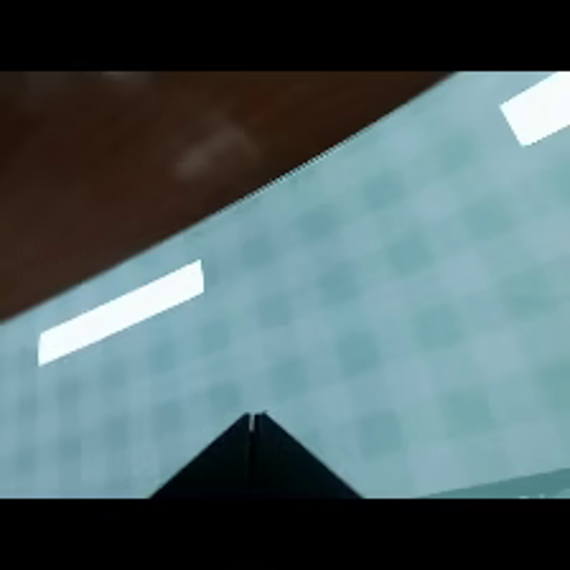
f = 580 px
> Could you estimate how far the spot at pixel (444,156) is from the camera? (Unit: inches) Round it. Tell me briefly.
The spot at pixel (444,156) sits about 22 in away.
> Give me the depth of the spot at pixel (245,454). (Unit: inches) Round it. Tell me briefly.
Depth: 6 in.
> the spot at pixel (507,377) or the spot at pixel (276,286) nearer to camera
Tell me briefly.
The nearer one is the spot at pixel (507,377).
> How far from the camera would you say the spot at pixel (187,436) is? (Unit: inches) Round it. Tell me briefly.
It's roughly 25 in from the lens.
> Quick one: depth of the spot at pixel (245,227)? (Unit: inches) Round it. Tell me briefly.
Estimated at 26 in.
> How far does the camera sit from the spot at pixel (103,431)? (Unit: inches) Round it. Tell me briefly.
The spot at pixel (103,431) sits about 28 in away.
